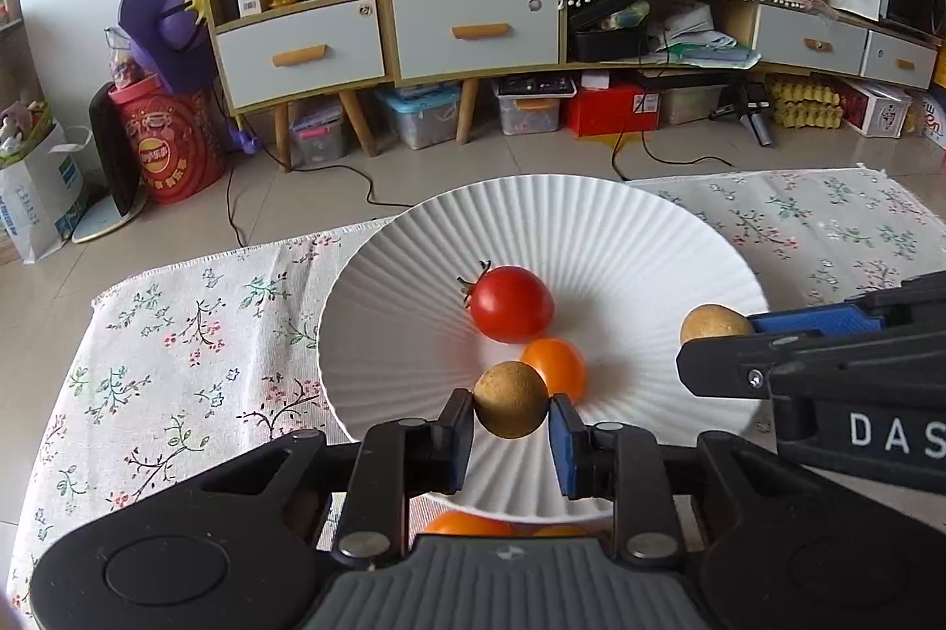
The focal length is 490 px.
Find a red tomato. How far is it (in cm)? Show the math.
Location: (511, 303)
Edge pixels: (471, 321), (542, 282)
Apparent size = √((542 − 471)² + (321 − 282)²) = 81 px
Real size ≈ 4.0 cm
Distance = focal length × real size / apparent size = 490 × 4.0 / 81 = 24.2 cm
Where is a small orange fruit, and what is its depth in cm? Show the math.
Location: (557, 364)
Edge pixels: (536, 340), (584, 396)
Apparent size = √((584 − 536)² + (396 − 340)²) = 74 px
Real size ≈ 3.2 cm
Distance = focal length × real size / apparent size = 490 × 3.2 / 74 = 21.2 cm
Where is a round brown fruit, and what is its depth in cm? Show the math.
Location: (510, 399)
Edge pixels: (494, 365), (528, 435)
Apparent size = √((528 − 494)² + (435 − 365)²) = 78 px
Real size ≈ 2.4 cm
Distance = focal length × real size / apparent size = 490 × 2.4 / 78 = 15.1 cm
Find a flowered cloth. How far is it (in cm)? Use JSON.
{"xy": [190, 340], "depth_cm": 26.6}
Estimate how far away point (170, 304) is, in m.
0.290
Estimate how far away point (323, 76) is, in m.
0.944
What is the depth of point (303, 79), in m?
0.934
